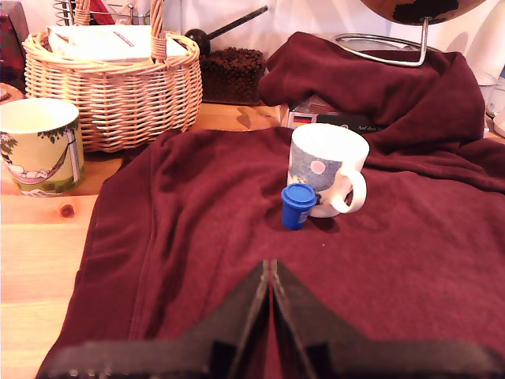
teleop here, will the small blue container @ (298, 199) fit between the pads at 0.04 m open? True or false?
True.
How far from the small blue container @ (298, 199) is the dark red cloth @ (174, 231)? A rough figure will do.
Approx. 0.13 m.
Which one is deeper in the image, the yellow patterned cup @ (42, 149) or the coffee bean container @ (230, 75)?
The coffee bean container.
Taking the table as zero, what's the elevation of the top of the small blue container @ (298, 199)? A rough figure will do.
Approx. 0.04 m.
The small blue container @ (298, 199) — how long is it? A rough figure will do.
Approx. 0.05 m.
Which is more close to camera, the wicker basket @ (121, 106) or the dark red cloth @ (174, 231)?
The dark red cloth.
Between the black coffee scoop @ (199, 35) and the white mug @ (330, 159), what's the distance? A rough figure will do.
Approx. 0.36 m.
